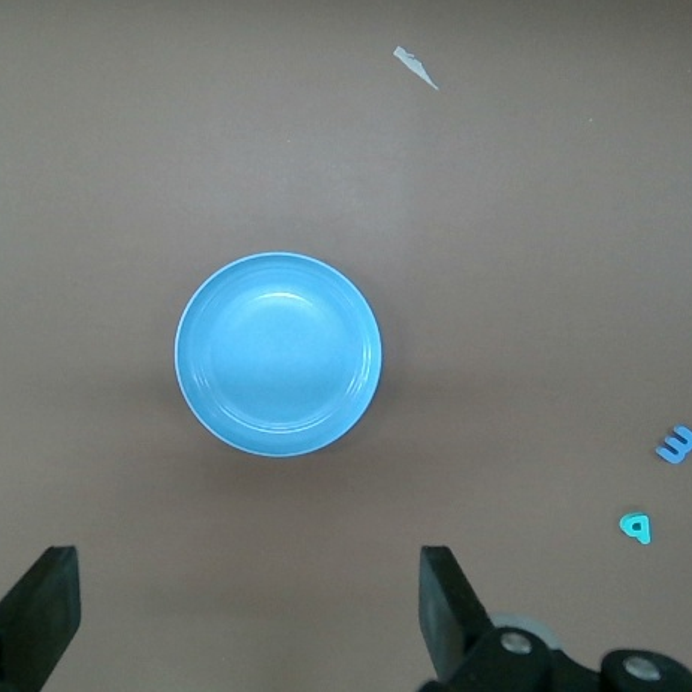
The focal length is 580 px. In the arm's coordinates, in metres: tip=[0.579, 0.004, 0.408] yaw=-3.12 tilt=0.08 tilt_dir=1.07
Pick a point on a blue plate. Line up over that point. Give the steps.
Blue plate: pixel (277, 334)
Where the gripper would land: (292, 339)
Error right in the image ≈ -0.015 m
Error up in the image ≈ 0.005 m
Image right, in the arm's axes = (cos(yaw), sin(yaw)) = (cos(-3.12), sin(-3.12)) = (-1.000, -0.022)
Image up, in the arm's axes = (-sin(yaw), cos(yaw)) = (0.022, -1.000)
Move = error right * image right + error up * image up = -0.015 * (-1.000, -0.022) + 0.005 * (0.022, -1.000) = (0.015, -0.005) m
Goal = tip + move = (0.579, 0.004) + (0.015, -0.005) = (0.594, -0.001) m
Distance to move = sqrt(0.015^2 + (-0.005)^2) = 0.016 m
Already lined up (within 0.02 m)? 0.016 < 0.02, so yes
